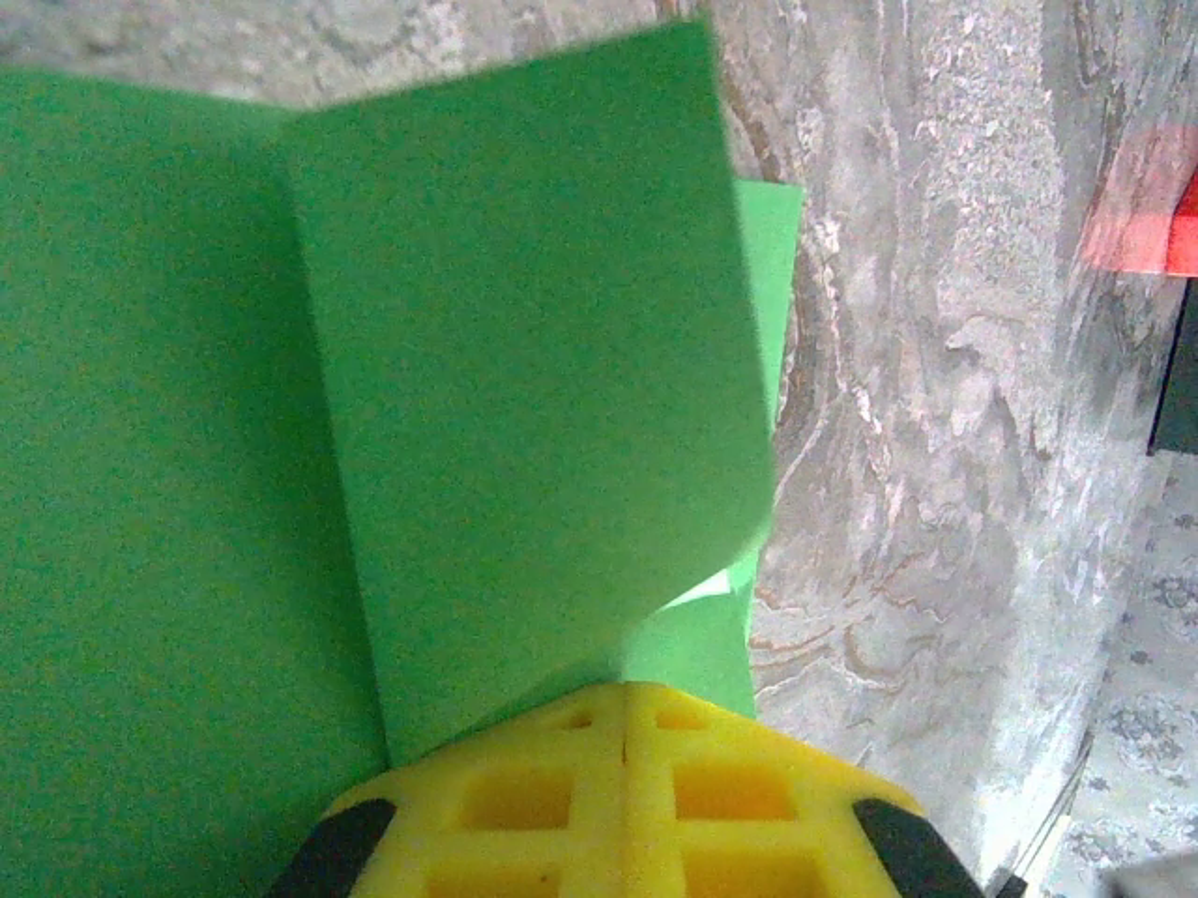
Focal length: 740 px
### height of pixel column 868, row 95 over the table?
Approximately 0.0 inches.

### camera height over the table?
Approximately 2.1 inches.

